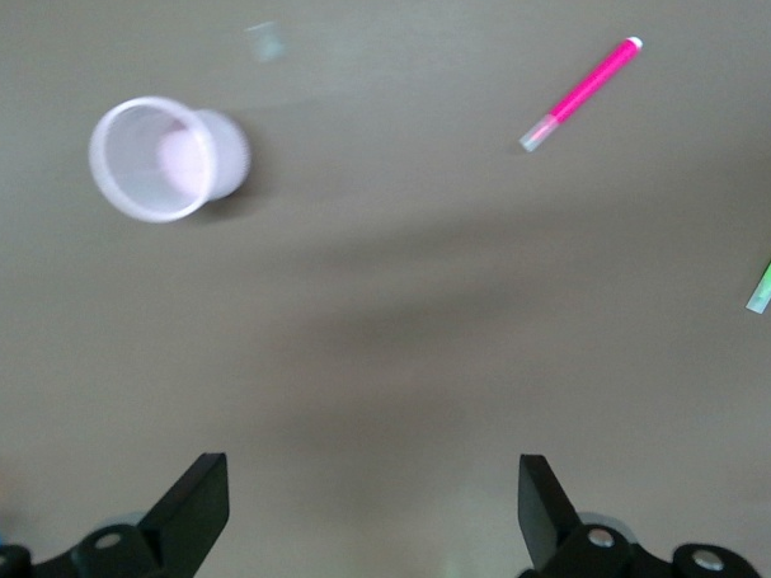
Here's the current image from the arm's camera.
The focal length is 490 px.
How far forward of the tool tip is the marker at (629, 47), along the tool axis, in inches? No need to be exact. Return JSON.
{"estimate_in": 11}
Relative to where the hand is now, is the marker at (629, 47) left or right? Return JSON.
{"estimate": "right"}
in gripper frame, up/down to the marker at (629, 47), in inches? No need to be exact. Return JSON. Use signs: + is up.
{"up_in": 9}
